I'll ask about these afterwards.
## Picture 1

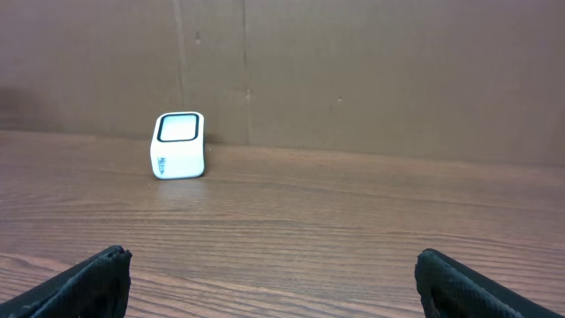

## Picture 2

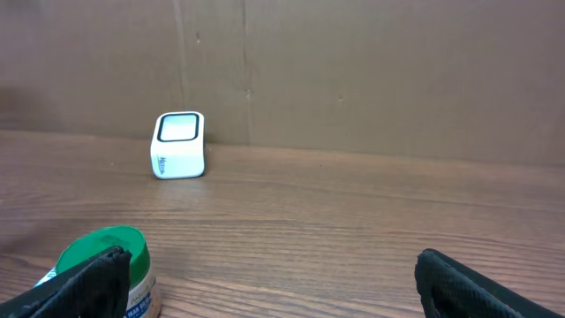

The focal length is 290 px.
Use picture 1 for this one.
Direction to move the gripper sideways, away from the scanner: right.
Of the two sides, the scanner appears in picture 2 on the left.
